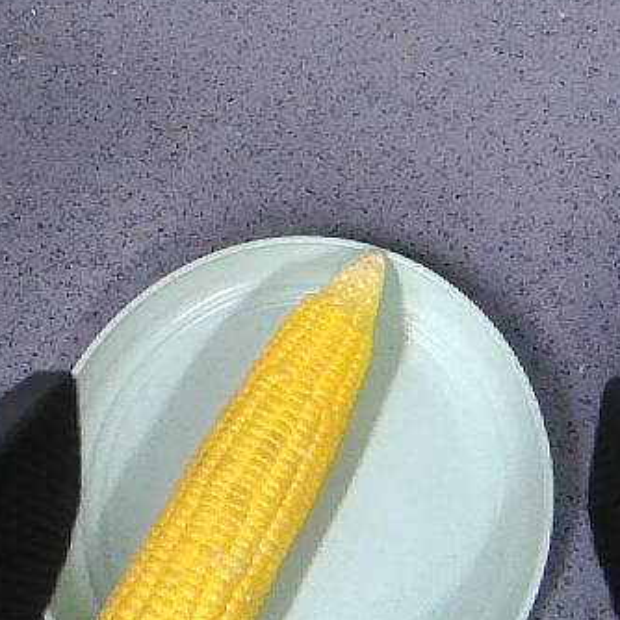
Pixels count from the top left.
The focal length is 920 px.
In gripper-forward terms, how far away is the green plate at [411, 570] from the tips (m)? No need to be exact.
0.17
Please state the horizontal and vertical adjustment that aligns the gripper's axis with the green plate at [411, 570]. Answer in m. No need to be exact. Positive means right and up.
(+0.03, -0.18)
